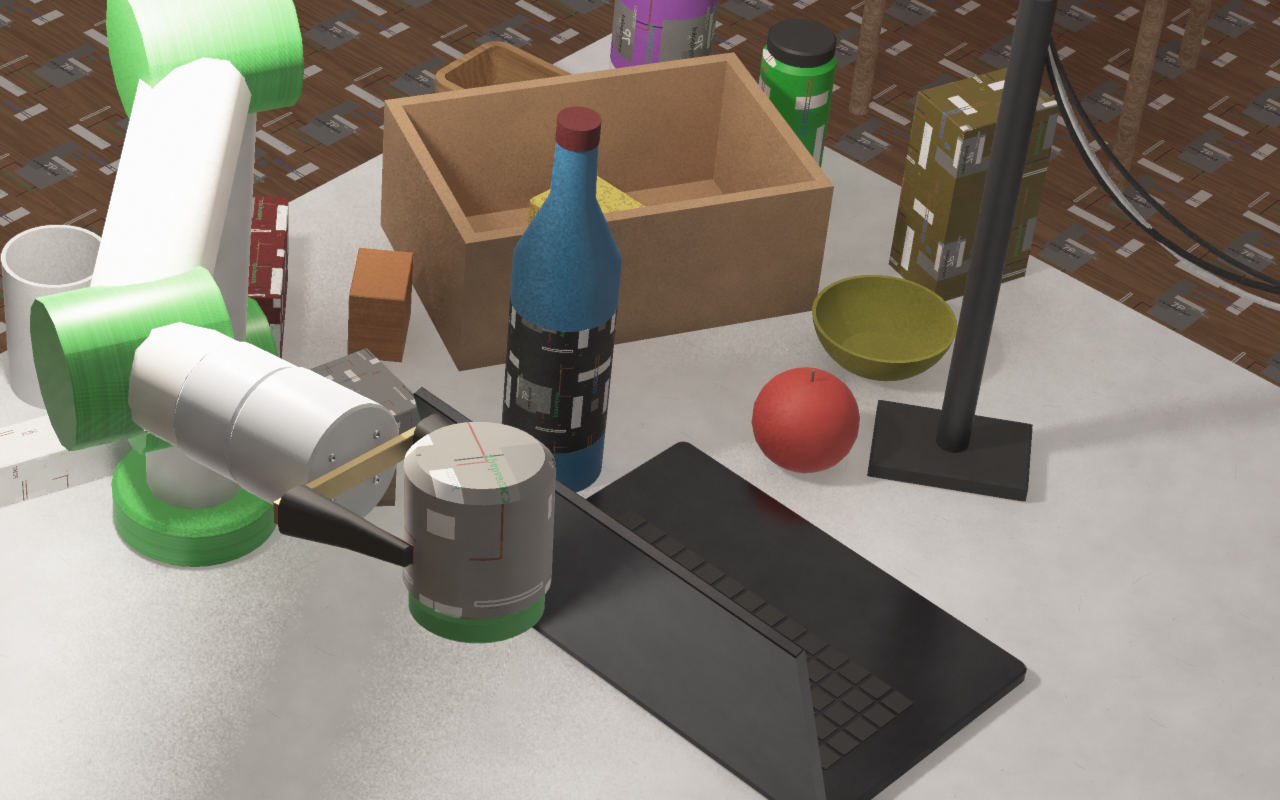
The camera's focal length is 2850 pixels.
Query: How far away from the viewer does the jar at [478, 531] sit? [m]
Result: 1.45 m
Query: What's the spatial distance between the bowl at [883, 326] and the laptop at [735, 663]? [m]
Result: 0.58 m
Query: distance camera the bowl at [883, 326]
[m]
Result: 2.25 m
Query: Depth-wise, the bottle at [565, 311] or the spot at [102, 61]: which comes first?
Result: the bottle at [565, 311]
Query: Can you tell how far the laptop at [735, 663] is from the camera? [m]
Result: 1.74 m
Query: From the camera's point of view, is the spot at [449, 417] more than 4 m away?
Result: no
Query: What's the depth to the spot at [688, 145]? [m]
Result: 2.37 m
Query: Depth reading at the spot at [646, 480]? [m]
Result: 2.07 m
